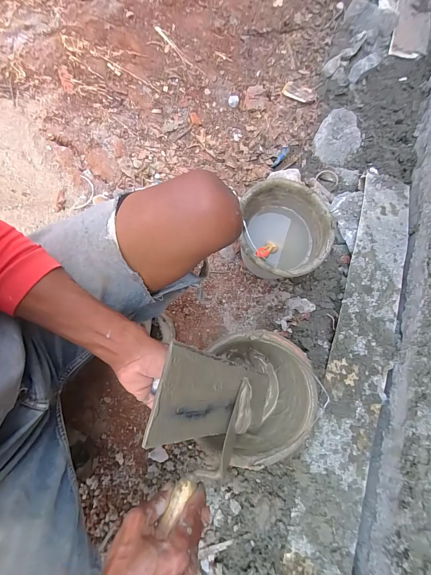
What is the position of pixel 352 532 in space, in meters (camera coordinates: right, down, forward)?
(0.283, 0.505, 0.573)

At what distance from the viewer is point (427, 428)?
1.702ft

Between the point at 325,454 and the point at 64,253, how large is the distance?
67.3 centimetres

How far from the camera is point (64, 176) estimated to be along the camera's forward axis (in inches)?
31.15

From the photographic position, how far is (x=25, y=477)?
392 millimetres

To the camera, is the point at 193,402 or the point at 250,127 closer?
the point at 193,402

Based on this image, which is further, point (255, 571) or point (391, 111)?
point (391, 111)

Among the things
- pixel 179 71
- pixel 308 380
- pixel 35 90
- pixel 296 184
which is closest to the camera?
pixel 308 380

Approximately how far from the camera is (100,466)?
0.629 meters

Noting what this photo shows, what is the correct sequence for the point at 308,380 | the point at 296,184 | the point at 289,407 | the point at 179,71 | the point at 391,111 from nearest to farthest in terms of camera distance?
1. the point at 308,380
2. the point at 289,407
3. the point at 296,184
4. the point at 179,71
5. the point at 391,111

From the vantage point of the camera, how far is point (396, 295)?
726mm

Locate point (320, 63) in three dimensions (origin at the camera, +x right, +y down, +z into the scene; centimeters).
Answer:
(42.8, -91.2, 113.4)

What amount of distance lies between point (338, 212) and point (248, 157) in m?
0.354

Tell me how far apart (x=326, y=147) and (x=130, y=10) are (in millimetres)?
817

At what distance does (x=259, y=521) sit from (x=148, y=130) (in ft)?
3.641

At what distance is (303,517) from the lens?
59.6 centimetres

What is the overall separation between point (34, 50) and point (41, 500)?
1.204 metres

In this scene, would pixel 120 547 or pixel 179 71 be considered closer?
pixel 120 547

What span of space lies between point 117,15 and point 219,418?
4.185 ft

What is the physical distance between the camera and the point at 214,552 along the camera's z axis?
593mm

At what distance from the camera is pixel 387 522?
52.5cm

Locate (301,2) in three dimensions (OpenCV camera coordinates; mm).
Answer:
(385, -1266, 1237)

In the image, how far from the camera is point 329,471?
0.620 meters
